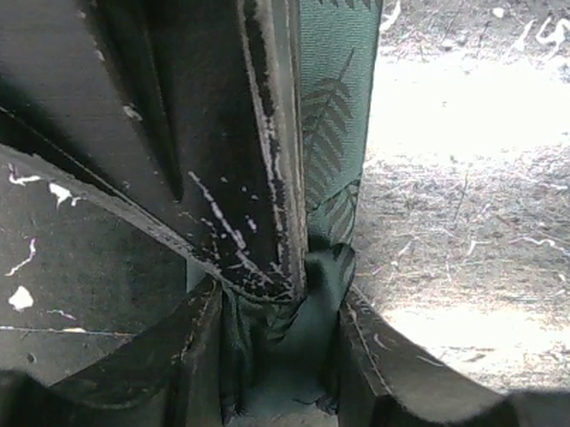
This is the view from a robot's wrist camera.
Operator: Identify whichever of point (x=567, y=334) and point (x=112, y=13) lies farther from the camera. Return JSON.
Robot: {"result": "point (x=567, y=334)"}
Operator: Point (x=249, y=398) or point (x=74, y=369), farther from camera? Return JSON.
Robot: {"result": "point (x=74, y=369)"}
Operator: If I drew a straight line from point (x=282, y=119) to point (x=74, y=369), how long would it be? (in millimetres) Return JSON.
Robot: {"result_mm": 118}
